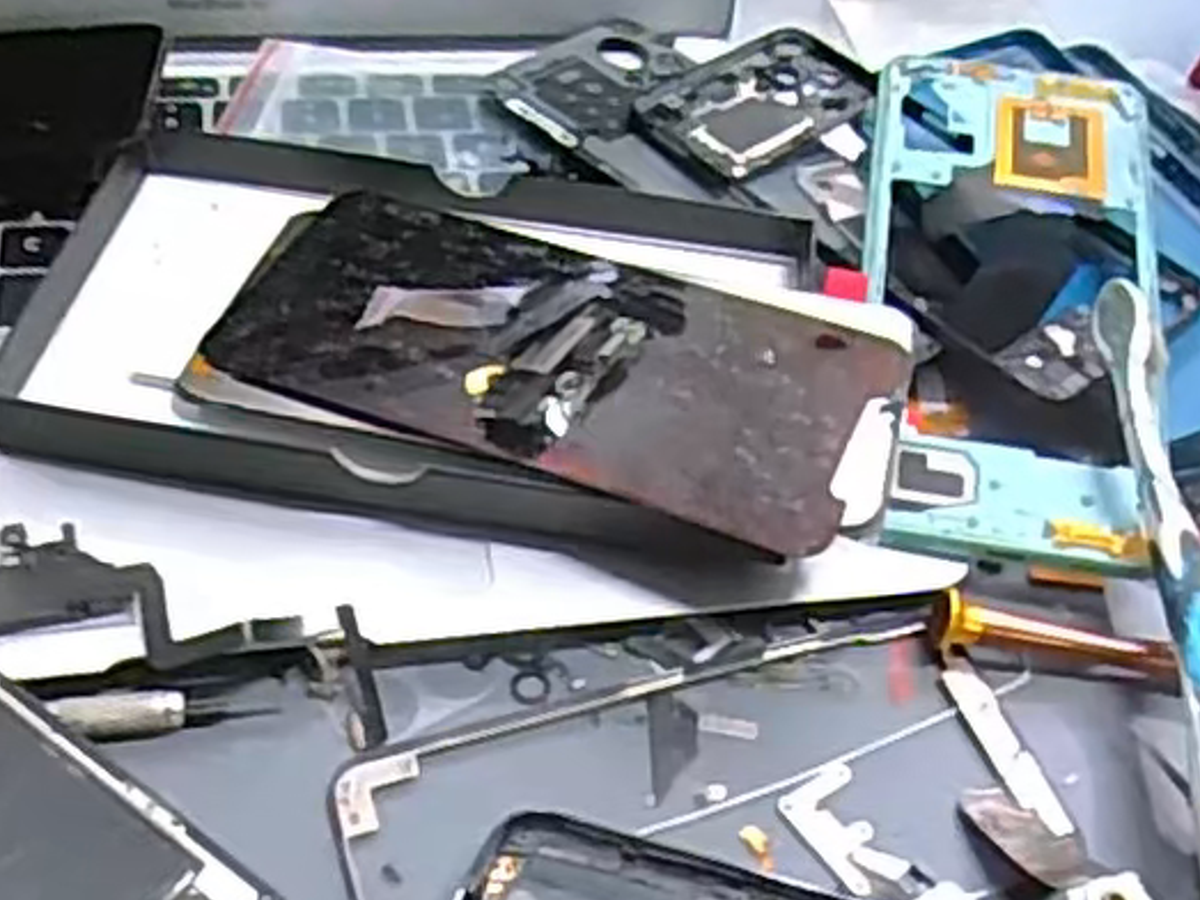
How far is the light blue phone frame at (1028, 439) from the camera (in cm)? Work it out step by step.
Opposite edges: (996, 63), (1032, 563)
Physical size ≈ 12.9 cm
Size in pixels = √((1032 − 996)² + (563 − 63)²) = 501 px
Focal length ≈ 1400 px
Depth = focal length × physical size / size in pixels = 1400 × 12.9 / 501 = 36.0 cm
